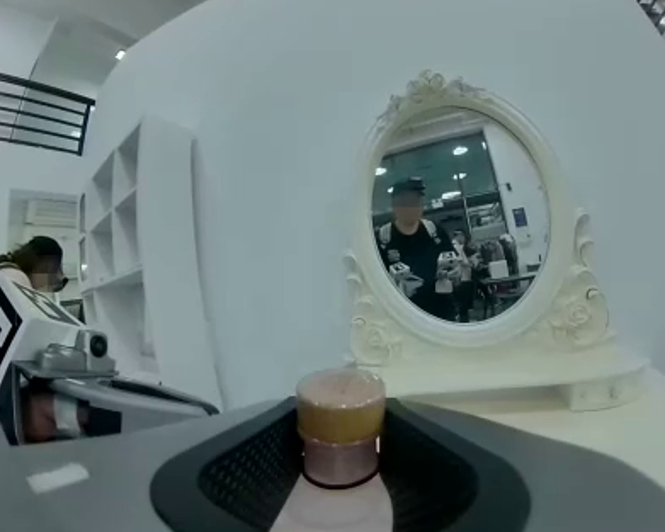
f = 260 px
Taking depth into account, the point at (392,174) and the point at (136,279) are 1036 millimeters apart.
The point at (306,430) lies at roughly 87 millimeters from the camera.
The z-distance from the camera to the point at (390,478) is 84 millimeters.
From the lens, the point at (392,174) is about 665 millimeters away.
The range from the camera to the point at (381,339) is 641 millimeters.
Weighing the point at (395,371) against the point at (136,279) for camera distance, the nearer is the point at (395,371).
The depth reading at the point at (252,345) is 915 millimeters.
